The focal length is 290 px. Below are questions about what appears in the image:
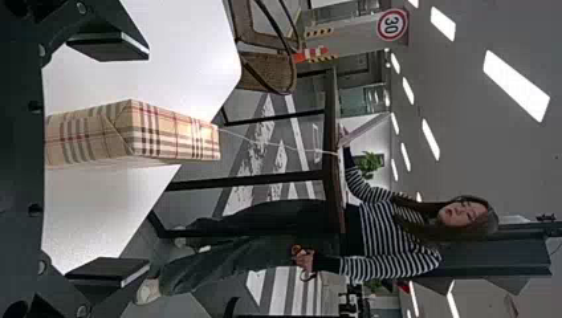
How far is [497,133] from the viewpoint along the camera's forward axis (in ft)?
11.245

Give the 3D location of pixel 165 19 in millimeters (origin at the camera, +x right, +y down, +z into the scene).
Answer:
(-158, -181, 374)

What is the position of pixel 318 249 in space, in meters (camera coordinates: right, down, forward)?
(0.150, 0.416, 1.299)

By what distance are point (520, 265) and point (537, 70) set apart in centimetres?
215.4

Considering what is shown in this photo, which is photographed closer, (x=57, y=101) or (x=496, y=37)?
(x=57, y=101)

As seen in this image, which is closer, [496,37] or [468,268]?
[468,268]

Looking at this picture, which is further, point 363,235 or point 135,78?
point 363,235

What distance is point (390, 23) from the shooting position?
4.337 meters

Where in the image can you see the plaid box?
(159, 135)

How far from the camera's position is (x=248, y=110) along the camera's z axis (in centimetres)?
313.1

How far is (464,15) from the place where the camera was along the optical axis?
3.935 m

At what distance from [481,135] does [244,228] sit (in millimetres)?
3792

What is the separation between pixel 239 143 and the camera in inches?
109.70

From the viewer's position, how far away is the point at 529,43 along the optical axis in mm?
2675

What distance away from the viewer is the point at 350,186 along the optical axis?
61.57 inches

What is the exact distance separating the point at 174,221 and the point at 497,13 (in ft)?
12.644

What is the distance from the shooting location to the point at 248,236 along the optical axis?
141.1cm

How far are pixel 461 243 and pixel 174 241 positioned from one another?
4.928ft
